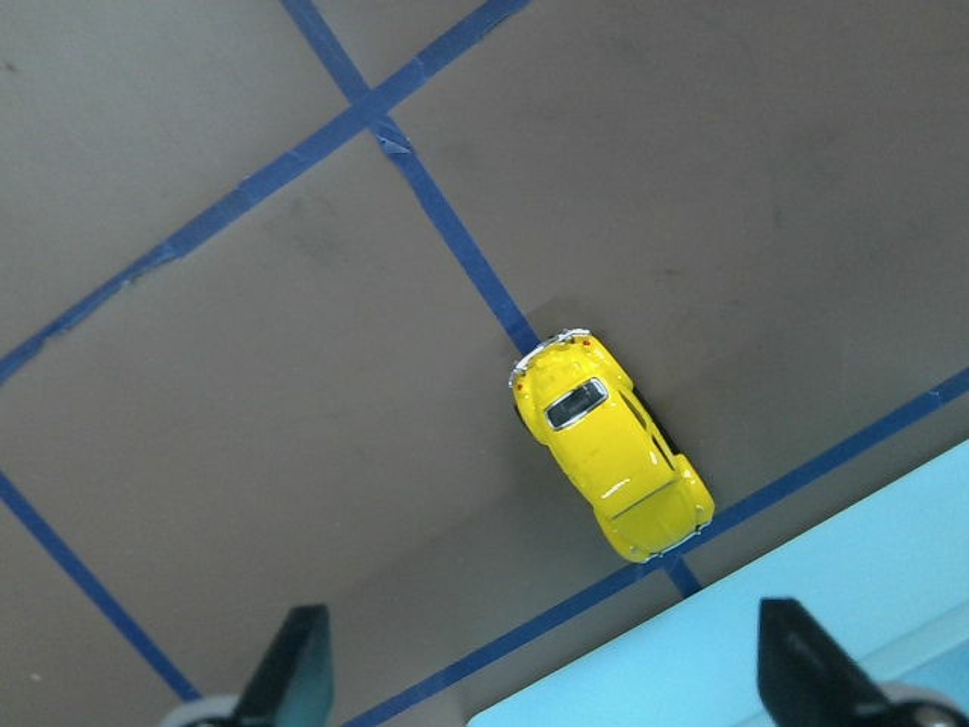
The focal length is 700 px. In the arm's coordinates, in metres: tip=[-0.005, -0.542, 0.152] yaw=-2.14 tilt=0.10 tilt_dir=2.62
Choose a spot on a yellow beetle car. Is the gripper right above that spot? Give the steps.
Yellow beetle car: pixel (580, 405)
Where the gripper would land: (513, 419)
Offset right in the image ≈ 0.025 m
Offset up in the image ≈ 0.016 m
Image right, in the arm's axes = (cos(yaw), sin(yaw)) = (cos(-2.14), sin(-2.14)) = (-0.539, -0.842)
Image up, in the arm's axes = (-sin(yaw), cos(yaw)) = (0.842, -0.539)
Move = offset right × image right + offset up × image up = 0.025 × (-0.539, -0.842) + 0.016 × (0.842, -0.539) = (0.000, -0.030) m
Target = tip + move = (-0.005, -0.542) + (0.000, -0.030) = (-0.005, -0.572) m
Distance to move = √(0.000² + (-0.030)²) = 0.030 m
Lined up (within 0.02 m)? 0.030 ≥ 0.02, so no
